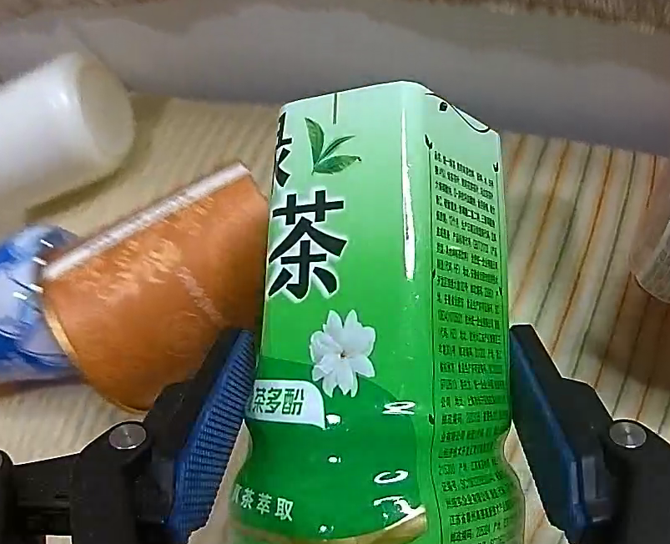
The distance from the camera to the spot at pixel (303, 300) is 0.10 m.
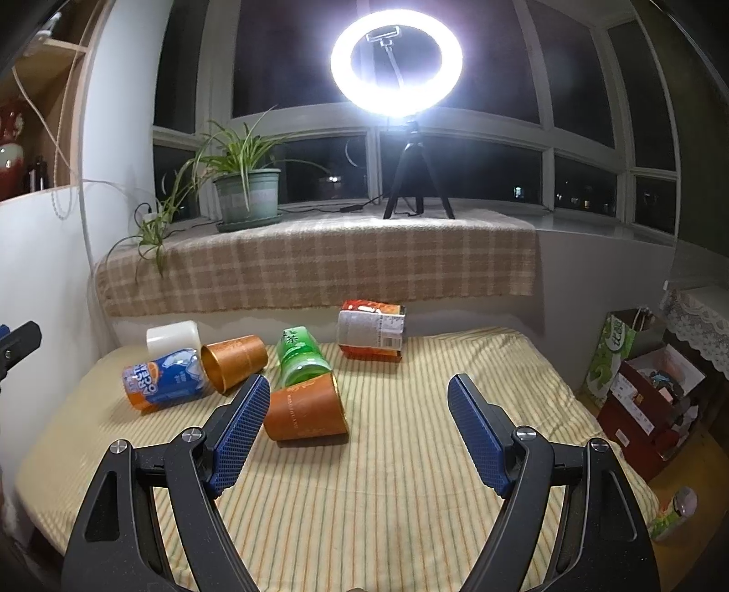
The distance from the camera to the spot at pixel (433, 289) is 0.46 m.
